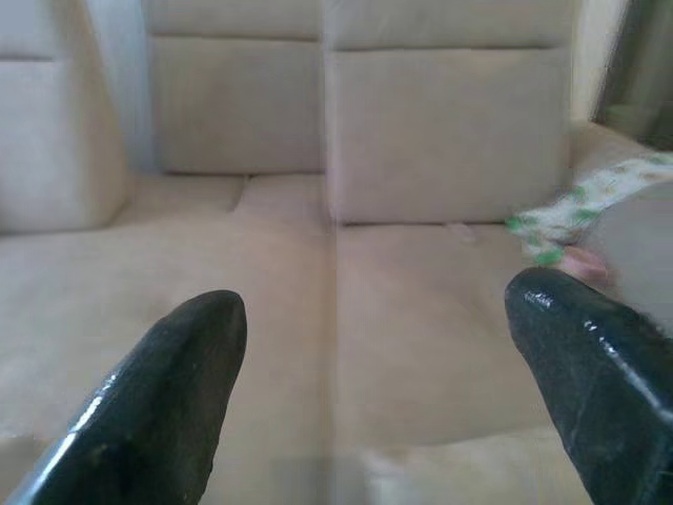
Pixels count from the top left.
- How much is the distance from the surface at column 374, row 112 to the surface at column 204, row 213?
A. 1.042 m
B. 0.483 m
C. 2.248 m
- B
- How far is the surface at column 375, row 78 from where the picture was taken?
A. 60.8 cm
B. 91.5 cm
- B
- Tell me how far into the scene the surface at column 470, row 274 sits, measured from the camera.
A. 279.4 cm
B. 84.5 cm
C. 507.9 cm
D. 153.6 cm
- B
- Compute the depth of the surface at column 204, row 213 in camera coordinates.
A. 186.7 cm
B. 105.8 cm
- B
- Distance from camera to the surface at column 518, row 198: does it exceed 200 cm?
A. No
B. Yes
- A
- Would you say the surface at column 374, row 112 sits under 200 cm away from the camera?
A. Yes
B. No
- A
